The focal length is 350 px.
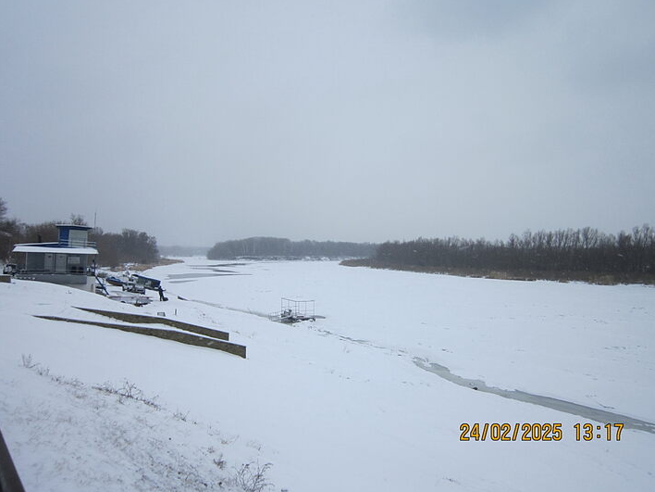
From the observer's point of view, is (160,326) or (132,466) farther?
(160,326)

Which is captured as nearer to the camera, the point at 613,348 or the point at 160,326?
the point at 160,326

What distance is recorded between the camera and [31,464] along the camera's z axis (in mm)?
3362

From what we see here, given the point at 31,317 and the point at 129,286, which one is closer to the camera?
the point at 31,317

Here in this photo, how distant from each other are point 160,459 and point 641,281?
6364 cm

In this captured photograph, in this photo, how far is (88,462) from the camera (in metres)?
3.74

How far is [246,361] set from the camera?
1143 centimetres

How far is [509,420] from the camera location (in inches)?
387

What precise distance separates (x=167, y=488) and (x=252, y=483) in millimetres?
1240

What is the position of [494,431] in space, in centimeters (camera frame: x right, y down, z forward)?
(433, 482, 906)

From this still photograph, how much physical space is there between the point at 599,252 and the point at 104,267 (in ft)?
298

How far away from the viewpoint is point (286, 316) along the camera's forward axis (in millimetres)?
24900

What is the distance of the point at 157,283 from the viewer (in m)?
27.8

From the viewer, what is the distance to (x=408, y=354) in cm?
1685

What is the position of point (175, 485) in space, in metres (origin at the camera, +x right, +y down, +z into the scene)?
(-1.80, 2.82, 4.08)

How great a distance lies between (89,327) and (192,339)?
3.07 metres

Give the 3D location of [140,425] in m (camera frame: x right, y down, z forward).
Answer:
(-2.82, 2.70, 5.21)

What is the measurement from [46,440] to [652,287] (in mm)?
59345

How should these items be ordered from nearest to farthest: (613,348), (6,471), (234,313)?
(6,471) < (613,348) < (234,313)

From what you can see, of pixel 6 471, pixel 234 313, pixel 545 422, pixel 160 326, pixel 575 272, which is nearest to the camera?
pixel 6 471

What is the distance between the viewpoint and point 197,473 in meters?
4.53

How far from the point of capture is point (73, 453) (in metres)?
3.80

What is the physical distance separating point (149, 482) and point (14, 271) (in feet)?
91.7
